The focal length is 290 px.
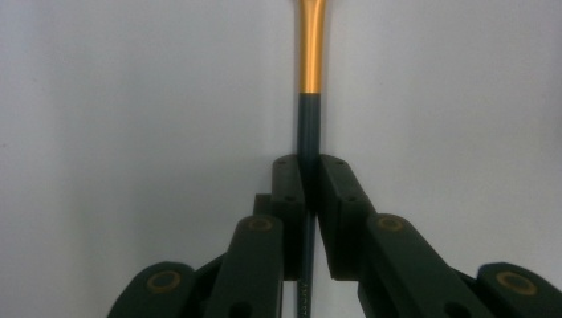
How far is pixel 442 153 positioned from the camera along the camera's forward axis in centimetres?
10.6

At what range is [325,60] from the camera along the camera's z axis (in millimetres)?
97

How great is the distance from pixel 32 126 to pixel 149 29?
5.3cm

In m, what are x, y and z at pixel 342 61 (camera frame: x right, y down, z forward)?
(0.021, -0.033, 0.097)

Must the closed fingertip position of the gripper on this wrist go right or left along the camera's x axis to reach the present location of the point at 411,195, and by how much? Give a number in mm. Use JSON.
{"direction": "right", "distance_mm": 41}

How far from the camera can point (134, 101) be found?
0.098 meters

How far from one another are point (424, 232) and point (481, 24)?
7.7 centimetres

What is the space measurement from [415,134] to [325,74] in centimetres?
3.9

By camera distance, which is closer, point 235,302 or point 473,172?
point 235,302

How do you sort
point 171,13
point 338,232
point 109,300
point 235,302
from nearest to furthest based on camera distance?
1. point 235,302
2. point 338,232
3. point 171,13
4. point 109,300

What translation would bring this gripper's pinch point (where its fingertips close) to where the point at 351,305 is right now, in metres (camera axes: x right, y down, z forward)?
(0.020, 0.053, 0.004)

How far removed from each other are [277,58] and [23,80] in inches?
3.33

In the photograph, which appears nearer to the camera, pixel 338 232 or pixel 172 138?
pixel 338 232

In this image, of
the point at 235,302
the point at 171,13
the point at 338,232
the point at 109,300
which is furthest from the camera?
the point at 109,300

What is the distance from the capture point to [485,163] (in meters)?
0.108

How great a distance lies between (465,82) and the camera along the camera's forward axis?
0.330ft

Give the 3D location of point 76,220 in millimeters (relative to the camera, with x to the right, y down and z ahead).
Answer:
(-76, 23, 107)

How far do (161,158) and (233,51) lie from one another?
1.78 inches

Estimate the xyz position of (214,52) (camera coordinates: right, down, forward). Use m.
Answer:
(-0.022, -0.035, 0.095)

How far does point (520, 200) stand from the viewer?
0.366 feet

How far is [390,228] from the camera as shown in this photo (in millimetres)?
65

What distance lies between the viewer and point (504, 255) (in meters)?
0.116

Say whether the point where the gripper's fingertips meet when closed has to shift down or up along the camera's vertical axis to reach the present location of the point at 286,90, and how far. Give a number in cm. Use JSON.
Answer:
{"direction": "up", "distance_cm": 3.0}

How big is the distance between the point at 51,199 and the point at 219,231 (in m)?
0.062

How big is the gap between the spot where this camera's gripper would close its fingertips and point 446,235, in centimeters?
6.1

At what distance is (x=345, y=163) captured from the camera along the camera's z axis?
88 millimetres

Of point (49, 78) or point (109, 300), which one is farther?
point (109, 300)
